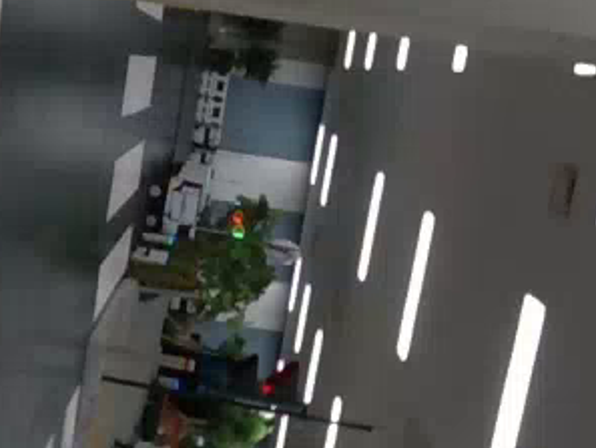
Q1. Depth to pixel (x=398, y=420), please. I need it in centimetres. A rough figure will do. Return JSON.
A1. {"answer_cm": 695}

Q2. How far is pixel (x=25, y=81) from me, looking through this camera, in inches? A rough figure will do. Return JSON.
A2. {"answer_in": 138}

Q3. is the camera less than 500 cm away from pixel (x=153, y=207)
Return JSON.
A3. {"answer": false}

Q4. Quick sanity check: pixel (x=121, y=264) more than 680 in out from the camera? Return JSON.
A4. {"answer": false}

